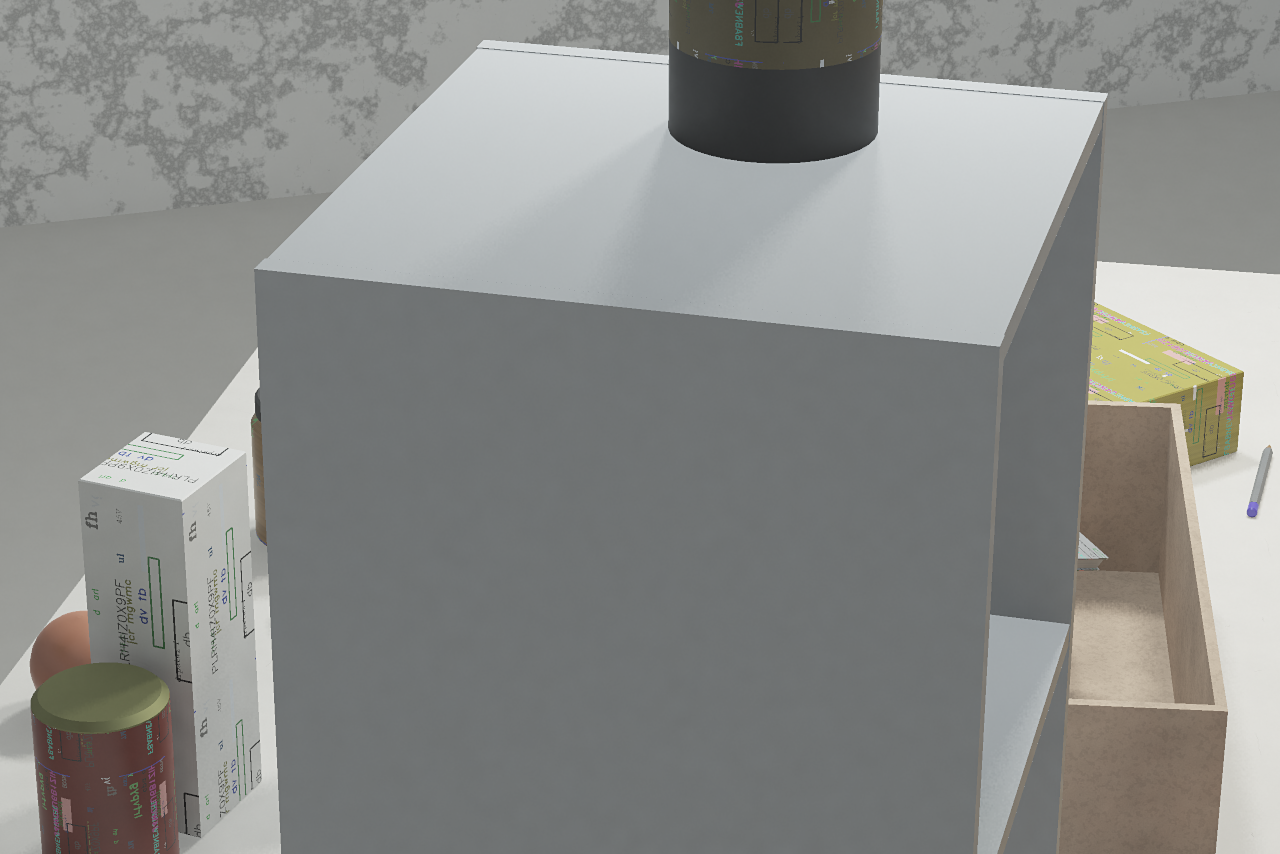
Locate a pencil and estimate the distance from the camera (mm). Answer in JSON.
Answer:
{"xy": [1259, 482], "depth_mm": 2283}

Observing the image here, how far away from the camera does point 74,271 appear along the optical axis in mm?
5041

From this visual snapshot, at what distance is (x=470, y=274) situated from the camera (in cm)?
125.2

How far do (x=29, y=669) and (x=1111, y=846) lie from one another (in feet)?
2.22

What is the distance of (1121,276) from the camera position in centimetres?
264.5

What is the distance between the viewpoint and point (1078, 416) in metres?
1.50

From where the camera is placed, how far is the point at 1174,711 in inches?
69.38

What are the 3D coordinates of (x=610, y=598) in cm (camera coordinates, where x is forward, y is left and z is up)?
(127.2, 1.1, -6.5)

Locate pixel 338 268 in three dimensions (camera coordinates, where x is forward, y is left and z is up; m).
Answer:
(1.255, 0.113, 0.059)

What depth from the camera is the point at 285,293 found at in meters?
1.25

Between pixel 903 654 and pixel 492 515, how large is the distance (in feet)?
0.54

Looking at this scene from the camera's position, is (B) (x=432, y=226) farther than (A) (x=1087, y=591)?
No

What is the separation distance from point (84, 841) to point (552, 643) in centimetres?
58.5

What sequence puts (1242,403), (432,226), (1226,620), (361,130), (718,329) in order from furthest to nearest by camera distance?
1. (361,130)
2. (1242,403)
3. (1226,620)
4. (432,226)
5. (718,329)

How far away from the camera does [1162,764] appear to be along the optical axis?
5.826 ft

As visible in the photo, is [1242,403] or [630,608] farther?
[1242,403]

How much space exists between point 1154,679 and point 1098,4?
12.328 feet

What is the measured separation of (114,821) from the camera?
1.79 meters
